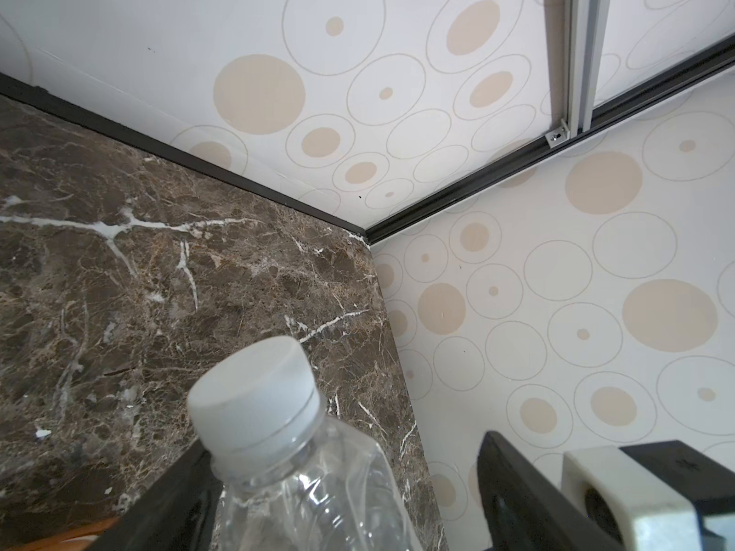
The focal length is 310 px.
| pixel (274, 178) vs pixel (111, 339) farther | Pixel (274, 178) |
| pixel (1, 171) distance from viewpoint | 0.21 metres |
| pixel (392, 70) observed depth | 0.37 metres |
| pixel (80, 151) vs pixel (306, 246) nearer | Pixel (80, 151) |
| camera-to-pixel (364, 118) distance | 0.43 metres |
